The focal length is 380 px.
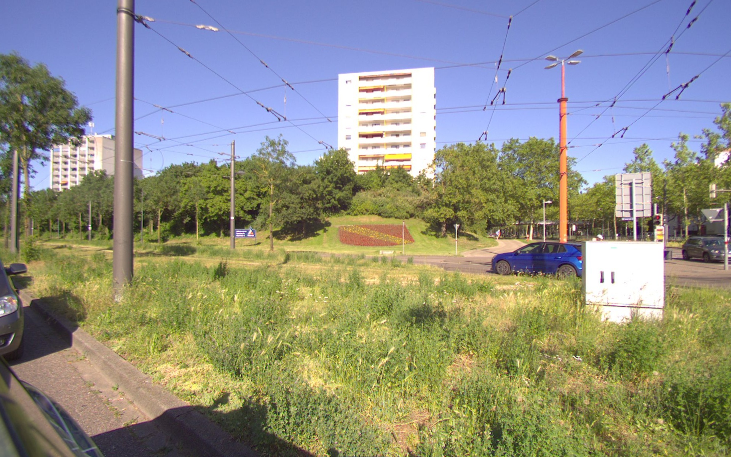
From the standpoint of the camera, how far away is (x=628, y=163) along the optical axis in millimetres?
53758

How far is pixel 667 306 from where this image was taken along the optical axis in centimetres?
624

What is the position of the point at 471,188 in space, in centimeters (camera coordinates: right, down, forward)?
(1433, -484, 4857)

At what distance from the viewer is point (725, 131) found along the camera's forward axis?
37291 mm

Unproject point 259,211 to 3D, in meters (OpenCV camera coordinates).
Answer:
(-14.91, -2.23, 56.17)

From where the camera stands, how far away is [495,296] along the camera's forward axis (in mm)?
9182

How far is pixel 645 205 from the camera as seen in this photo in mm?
28836

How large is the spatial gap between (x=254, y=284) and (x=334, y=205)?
44668 millimetres

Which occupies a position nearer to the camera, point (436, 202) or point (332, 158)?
point (436, 202)

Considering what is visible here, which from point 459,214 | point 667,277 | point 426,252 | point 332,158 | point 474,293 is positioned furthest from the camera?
point 332,158

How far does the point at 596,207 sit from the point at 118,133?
280 ft

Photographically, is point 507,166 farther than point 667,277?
Yes

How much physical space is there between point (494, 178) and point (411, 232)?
3085cm

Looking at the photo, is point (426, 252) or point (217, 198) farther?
point (217, 198)

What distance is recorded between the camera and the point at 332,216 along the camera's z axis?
54511 mm

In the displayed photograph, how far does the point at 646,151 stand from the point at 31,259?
66565 mm

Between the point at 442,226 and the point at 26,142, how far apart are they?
1599 inches

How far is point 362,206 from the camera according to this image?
54.1 meters

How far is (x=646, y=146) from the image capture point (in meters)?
54.0

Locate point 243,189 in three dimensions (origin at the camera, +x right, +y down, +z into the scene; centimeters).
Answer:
(-1674, -531, 5469)

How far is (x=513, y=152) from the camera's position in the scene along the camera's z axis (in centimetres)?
7492

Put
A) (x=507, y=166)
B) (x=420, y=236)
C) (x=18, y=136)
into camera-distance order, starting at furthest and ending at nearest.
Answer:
1. (x=507, y=166)
2. (x=420, y=236)
3. (x=18, y=136)

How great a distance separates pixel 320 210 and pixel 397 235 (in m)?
10.1
